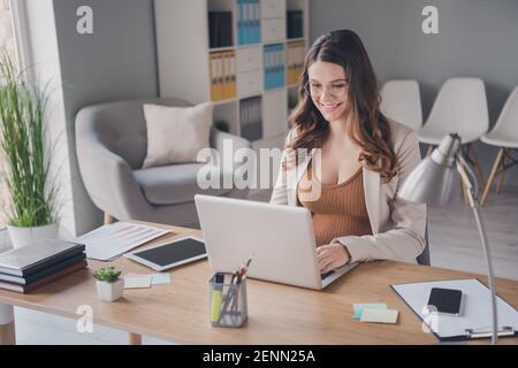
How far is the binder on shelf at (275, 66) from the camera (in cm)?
537.5
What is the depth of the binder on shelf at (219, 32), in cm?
462.9
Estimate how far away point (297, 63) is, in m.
5.703
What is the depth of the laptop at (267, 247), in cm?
166.2
